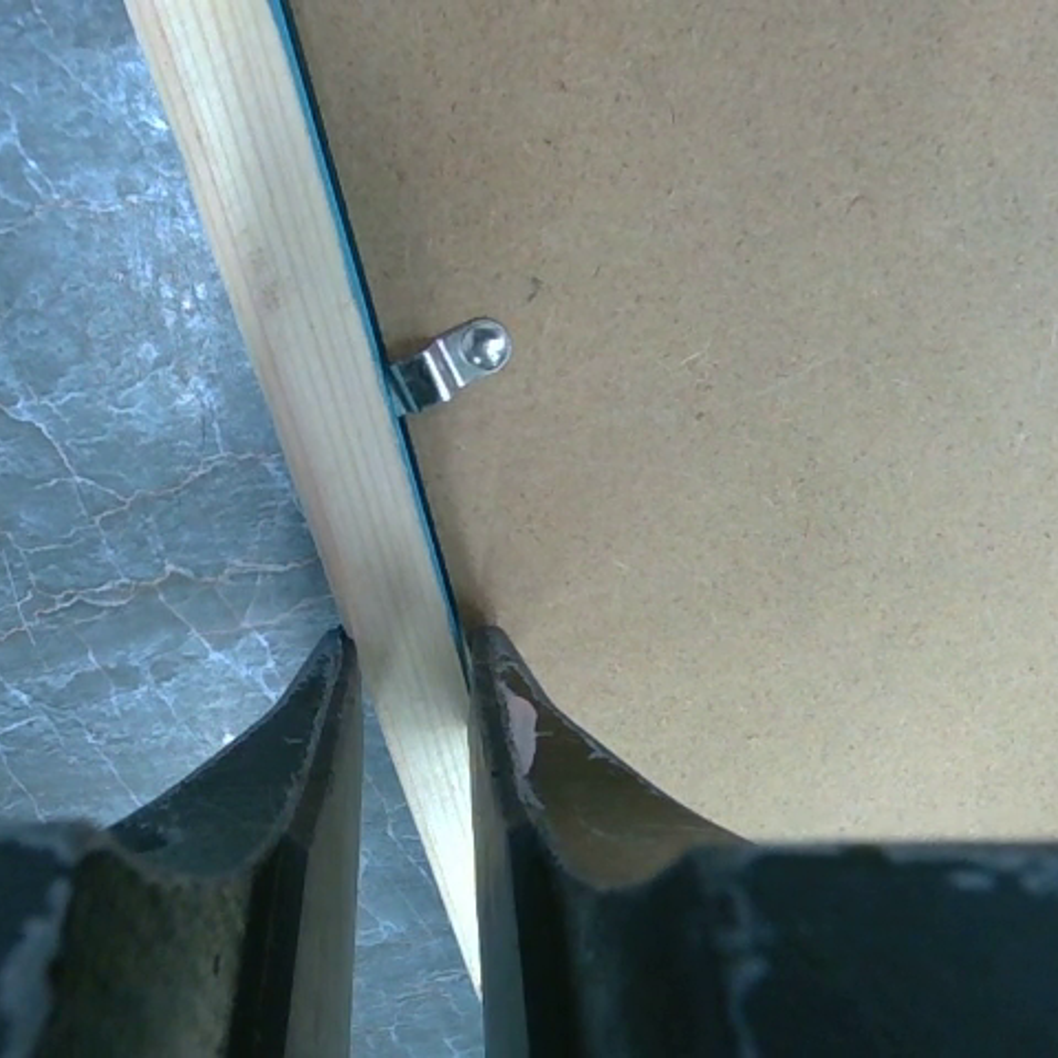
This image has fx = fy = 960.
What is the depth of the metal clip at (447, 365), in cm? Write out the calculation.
True size: about 1.9 cm
Edge pixels: (390, 397), (506, 333)
Apparent size = sqrt((506 - 390)^2 + (397 - 333)^2) = 132 px
Depth = focal length * true size / apparent size = 960 * 1.9 / 132 = 13.8 cm
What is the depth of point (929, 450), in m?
0.148
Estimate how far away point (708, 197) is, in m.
0.128
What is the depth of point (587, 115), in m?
0.122
